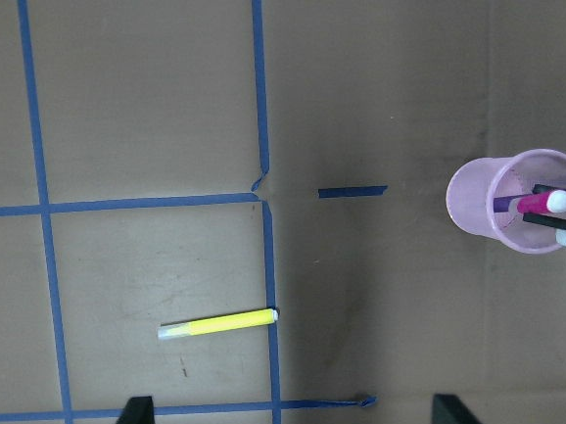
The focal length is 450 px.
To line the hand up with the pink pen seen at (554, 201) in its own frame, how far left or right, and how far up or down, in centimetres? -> 21.1 cm to the right and 6.5 cm up
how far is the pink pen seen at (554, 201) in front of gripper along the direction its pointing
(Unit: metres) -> ~0.189 m
